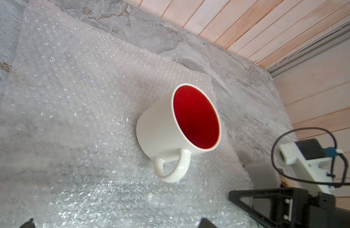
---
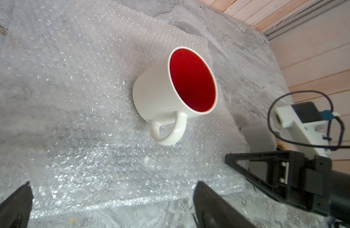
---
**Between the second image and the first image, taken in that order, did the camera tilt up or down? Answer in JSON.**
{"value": "up"}

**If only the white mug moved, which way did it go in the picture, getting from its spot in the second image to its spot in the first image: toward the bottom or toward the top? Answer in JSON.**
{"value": "toward the bottom"}

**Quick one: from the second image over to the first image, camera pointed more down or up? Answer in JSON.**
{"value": "up"}

